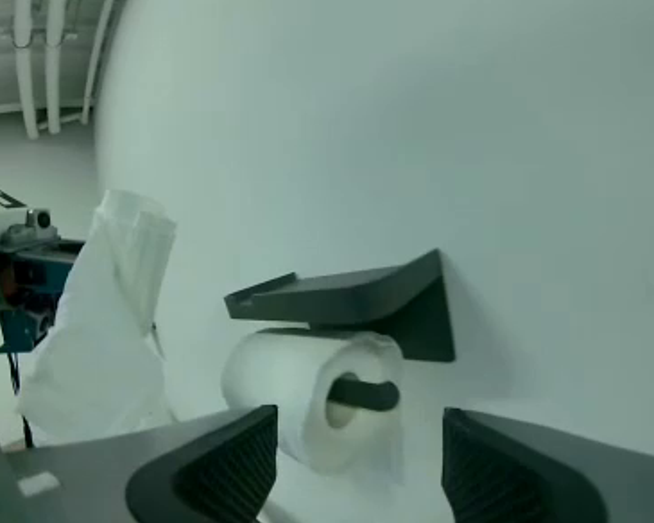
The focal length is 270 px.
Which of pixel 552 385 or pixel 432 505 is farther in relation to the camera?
pixel 432 505

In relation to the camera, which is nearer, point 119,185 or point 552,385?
point 552,385

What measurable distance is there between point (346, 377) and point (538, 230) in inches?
6.21

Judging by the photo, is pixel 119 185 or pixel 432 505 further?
pixel 119 185

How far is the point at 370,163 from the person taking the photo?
21.3 cm

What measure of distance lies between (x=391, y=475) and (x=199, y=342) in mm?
508

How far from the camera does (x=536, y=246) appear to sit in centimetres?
14.0

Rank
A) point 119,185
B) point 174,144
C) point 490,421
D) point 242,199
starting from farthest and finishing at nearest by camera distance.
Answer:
1. point 119,185
2. point 174,144
3. point 242,199
4. point 490,421

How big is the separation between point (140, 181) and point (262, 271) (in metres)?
0.639

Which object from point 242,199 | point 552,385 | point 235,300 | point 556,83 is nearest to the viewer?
point 556,83

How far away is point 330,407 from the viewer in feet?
0.569

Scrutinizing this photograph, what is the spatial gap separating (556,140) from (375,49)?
154 mm

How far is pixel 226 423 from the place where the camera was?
0.228 feet

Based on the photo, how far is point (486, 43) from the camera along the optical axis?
0.440 feet

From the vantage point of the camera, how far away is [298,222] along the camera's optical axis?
282 mm

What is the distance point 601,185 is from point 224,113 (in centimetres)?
41.2

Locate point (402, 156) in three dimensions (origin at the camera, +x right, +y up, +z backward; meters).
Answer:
(0.055, 0.080, -0.193)

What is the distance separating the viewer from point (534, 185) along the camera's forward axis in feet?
0.444

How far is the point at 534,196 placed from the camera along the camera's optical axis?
13.6cm

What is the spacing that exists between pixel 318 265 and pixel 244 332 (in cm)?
21.7

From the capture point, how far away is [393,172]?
0.200 metres

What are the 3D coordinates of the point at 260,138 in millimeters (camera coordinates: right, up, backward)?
(-78, 141, -302)

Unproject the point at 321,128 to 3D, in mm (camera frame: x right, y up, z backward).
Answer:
(-7, 123, -240)
